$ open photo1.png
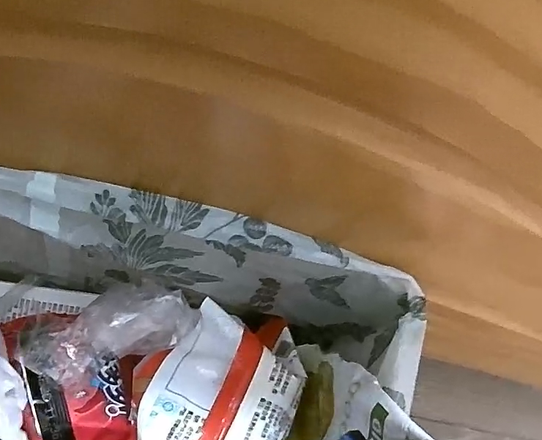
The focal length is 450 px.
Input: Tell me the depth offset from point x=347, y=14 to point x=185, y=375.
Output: ~8.8cm
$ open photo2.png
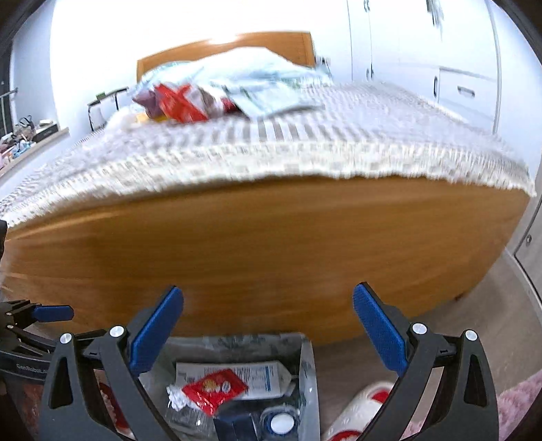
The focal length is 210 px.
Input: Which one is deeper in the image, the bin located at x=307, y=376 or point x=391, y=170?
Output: the bin located at x=307, y=376
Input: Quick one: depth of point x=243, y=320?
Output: ~24.3cm
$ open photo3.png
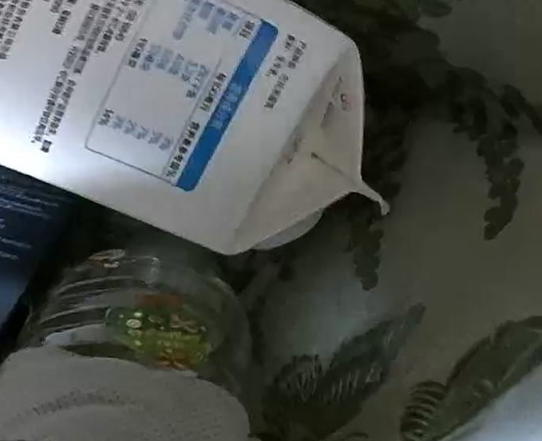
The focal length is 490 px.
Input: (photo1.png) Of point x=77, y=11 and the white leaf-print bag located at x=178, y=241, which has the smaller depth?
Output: point x=77, y=11
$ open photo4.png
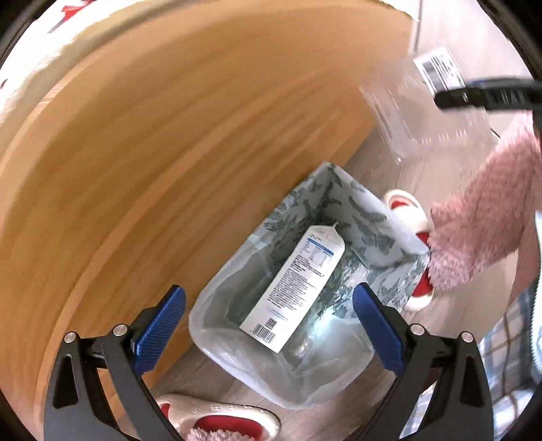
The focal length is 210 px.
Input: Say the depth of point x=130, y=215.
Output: ~12.0cm
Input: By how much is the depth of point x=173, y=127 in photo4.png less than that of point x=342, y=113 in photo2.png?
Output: 13.2cm
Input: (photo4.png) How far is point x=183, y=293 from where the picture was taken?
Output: ~10.7cm
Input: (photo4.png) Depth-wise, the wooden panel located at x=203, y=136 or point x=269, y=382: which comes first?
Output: the wooden panel located at x=203, y=136
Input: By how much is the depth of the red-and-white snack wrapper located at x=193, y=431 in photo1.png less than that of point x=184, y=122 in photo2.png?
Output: 10.7cm
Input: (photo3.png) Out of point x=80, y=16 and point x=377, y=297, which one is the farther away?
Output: point x=377, y=297
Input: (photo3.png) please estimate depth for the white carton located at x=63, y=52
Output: ~8.4cm
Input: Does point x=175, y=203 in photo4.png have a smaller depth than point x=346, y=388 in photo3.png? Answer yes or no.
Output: no
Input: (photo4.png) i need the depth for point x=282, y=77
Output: ~15.1cm
